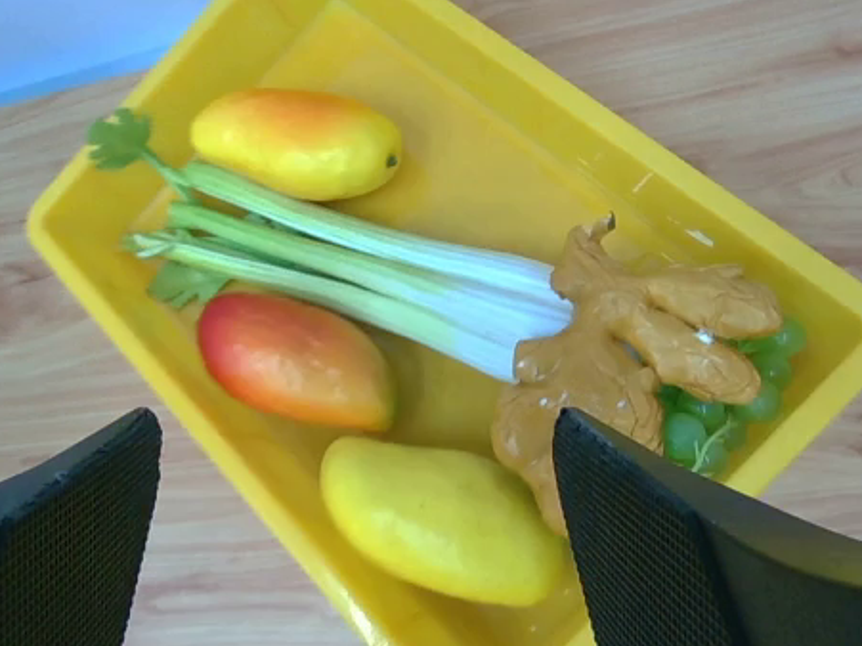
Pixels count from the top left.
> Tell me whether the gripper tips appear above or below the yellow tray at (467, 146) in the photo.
below
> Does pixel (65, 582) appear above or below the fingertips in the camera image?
below
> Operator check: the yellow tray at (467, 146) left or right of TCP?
right
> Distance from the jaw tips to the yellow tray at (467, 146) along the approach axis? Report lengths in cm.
27 cm
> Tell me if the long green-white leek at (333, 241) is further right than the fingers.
no
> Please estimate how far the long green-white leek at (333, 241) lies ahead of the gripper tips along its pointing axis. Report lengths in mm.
215 mm
